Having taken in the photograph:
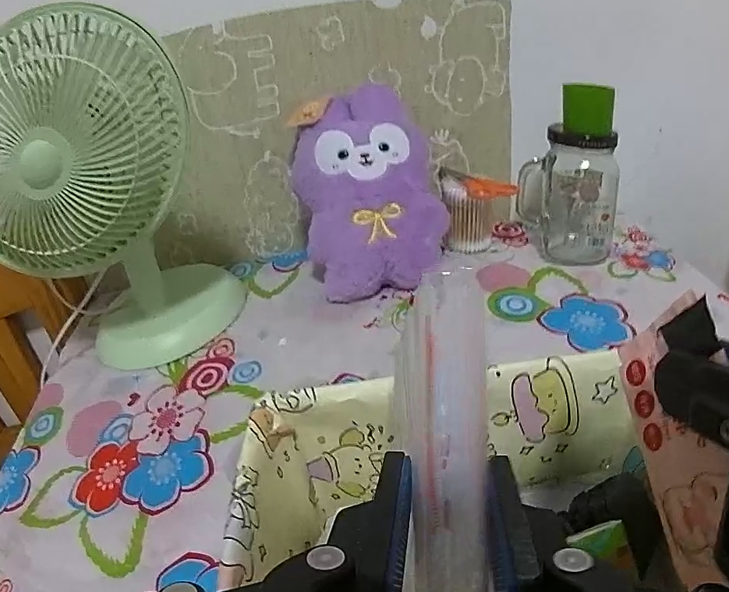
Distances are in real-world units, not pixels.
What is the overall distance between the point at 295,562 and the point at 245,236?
519mm

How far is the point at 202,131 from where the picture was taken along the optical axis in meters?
0.495

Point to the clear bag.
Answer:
(444,391)

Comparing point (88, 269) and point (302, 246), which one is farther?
point (302, 246)

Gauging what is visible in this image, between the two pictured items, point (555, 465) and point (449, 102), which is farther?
point (449, 102)

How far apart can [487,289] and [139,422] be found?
33.0 cm

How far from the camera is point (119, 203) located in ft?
1.024

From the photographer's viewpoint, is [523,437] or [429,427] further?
[523,437]

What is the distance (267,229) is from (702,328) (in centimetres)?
50.3

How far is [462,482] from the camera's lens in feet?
0.328

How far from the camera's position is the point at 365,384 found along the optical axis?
0.203 m

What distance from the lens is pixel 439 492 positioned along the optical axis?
100 mm

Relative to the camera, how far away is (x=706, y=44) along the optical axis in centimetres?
47.0

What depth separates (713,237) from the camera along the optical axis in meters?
0.623

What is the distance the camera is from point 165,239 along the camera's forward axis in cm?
54.7

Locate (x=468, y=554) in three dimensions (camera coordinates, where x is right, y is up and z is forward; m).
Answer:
(0.021, -0.056, 0.091)

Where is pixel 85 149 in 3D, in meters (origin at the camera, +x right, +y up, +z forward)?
(-0.193, 0.102, 0.277)

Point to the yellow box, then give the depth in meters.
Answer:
[310,423], 0.206 meters
